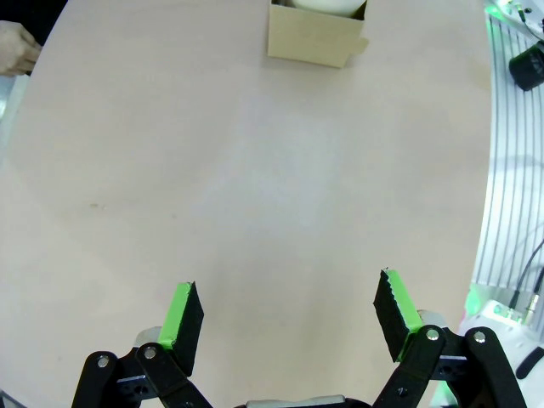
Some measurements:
The distance from the camera to the carrier at <316, 36> comes out to 25 cm.
Measured in 3D, the distance from the spot at <42, 240> to the carrier at <316, 36> is 37 cm.
As far as I can tell, the spot at <100, 198> is 30 cm from the camera.
The distance from the camera to the spot at <298, 19> is 24 cm.
The actual distance between the spot at <47, 84> and the spot at <298, 19> is close to 32 cm.
